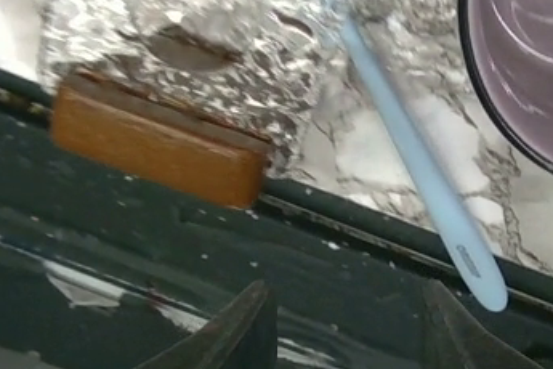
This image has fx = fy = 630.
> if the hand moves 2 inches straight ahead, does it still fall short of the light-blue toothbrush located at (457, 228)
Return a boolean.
true
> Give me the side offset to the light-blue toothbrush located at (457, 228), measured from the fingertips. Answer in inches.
1.6 right
